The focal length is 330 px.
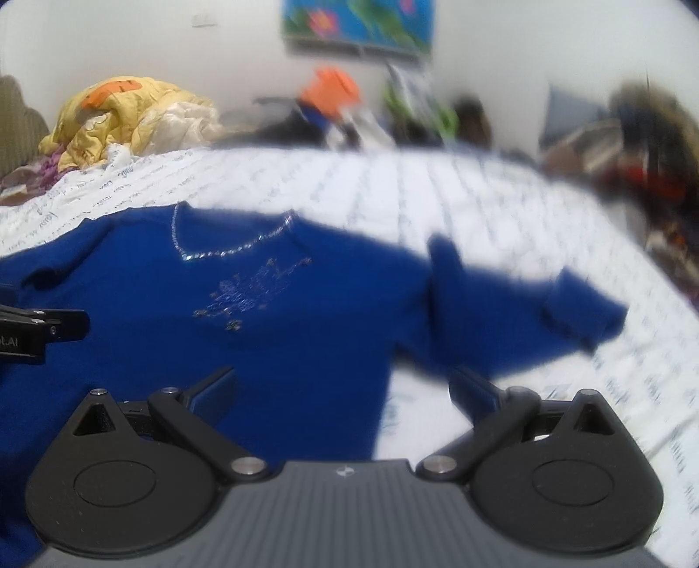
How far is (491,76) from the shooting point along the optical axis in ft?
7.109

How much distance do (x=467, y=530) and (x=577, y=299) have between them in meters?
0.324

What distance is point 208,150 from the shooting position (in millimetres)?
748

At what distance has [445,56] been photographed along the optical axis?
2164 mm

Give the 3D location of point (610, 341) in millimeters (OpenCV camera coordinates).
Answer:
(272, 49, 251)

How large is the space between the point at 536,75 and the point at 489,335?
2640mm

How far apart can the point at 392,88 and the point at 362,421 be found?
2.600m

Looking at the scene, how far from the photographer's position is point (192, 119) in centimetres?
76.2

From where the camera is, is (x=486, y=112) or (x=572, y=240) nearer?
(x=572, y=240)

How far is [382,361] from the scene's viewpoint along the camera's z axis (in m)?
0.219

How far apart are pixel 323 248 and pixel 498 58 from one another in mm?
2898

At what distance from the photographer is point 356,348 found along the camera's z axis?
8.99 inches

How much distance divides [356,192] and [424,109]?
219.9 centimetres

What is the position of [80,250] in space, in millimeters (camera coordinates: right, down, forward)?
(-321, -53, 298)

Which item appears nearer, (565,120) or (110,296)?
(110,296)

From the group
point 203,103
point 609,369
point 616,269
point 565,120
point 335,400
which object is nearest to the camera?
point 335,400

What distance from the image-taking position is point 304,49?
1844 mm

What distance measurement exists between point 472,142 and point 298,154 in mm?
2219

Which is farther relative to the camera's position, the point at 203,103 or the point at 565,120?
the point at 565,120

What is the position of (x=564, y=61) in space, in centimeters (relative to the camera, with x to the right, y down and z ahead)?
(155.1, -164.3, 147.1)

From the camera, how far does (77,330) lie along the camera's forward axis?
149mm

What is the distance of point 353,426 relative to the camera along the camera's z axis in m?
0.181

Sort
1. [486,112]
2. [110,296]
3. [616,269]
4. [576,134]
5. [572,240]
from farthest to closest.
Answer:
1. [486,112]
2. [576,134]
3. [572,240]
4. [616,269]
5. [110,296]
